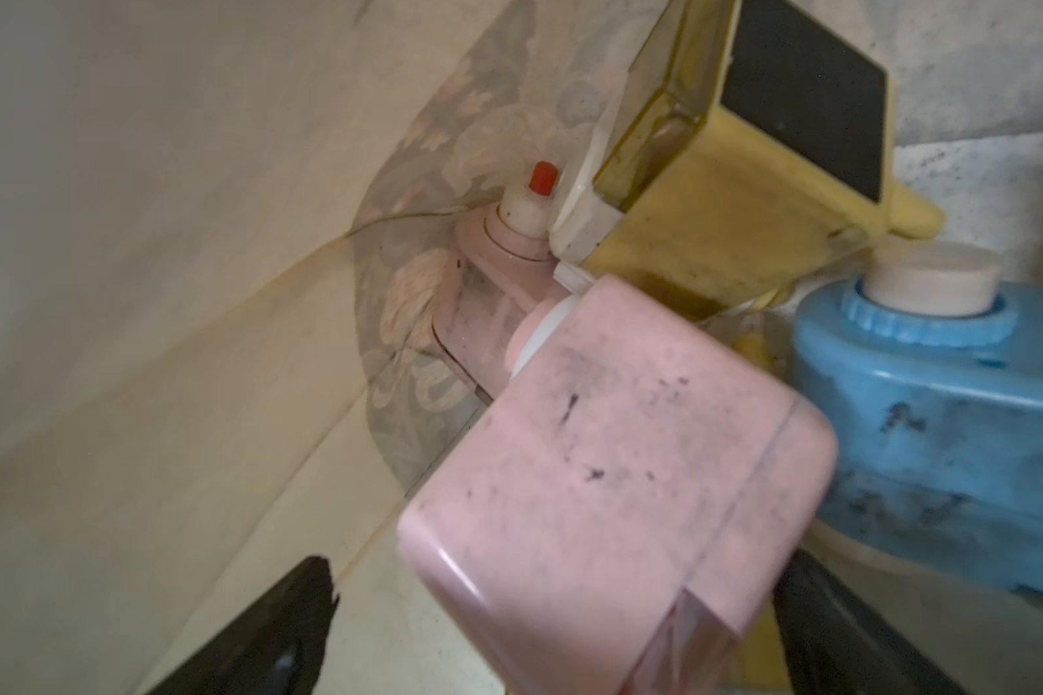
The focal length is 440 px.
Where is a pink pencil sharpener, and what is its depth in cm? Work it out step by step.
Position in the image: (612, 481)
Edge pixels: (468, 433), (753, 619)
Apparent size = √((753 - 468)² + (619 - 433)²) = 340 px
True size ≈ 6.0 cm
Depth = focal length · true size / apparent size = 440 · 6.0 / 340 = 7.8 cm
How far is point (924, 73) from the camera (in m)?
0.111
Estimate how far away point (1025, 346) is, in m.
0.097
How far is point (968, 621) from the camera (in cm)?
12.9
